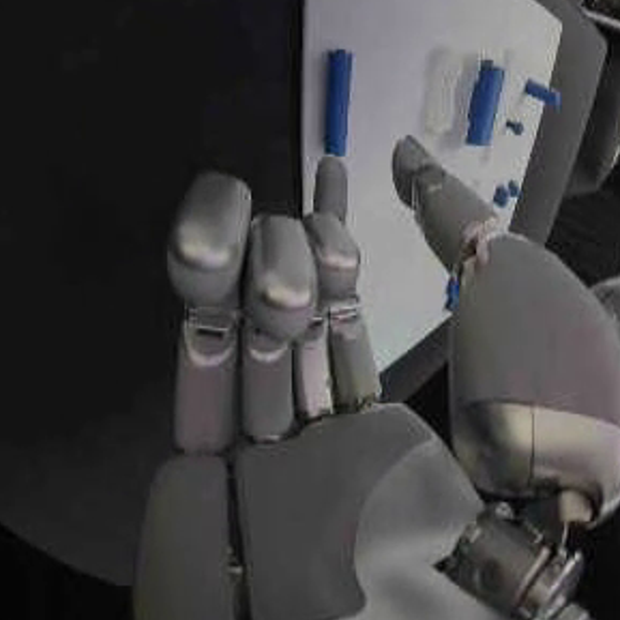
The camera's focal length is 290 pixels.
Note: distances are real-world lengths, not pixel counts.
measured distance the point at column 333, row 119 to the point at column 393, row 237 - 4.8 in.
bar (x, y) - column 337, row 104
sensor-to-point at column 168, row 164 distance - 5.5 in.
